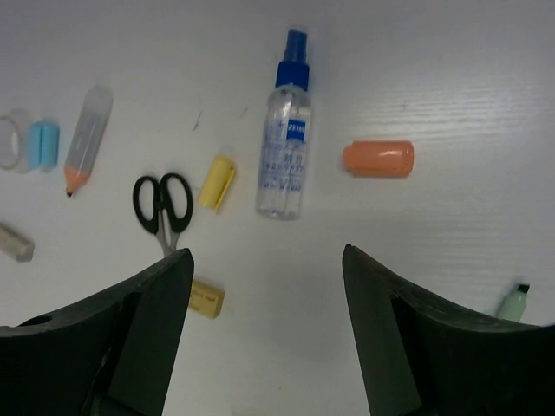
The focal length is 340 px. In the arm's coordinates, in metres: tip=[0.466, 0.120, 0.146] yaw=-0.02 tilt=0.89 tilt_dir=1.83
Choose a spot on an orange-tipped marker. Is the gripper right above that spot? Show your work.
Orange-tipped marker: at (97, 104)
Spot straight below the gripper: (322, 231)
Gap right in the image: about -0.195 m
Gap up in the image: about 0.110 m
Image right, in the arm's axes = (cos(yaw), sin(yaw)) = (cos(-0.02), sin(-0.02)) = (1.000, -0.020)
Image up, in the arm's axes = (-sin(yaw), cos(yaw)) = (0.020, 1.000)
Move = gap right * image right + gap up * image up = -0.195 * (1.000, -0.020) + 0.110 * (0.020, 1.000) = (-0.193, 0.114) m
Target = tip + move = (0.466, 0.120) + (-0.193, 0.114) = (0.273, 0.234) m
Distance to move = sqrt((-0.193)^2 + 0.114^2) = 0.224 m
Lined up (within 0.02 m)? 0.224 >= 0.02, so no
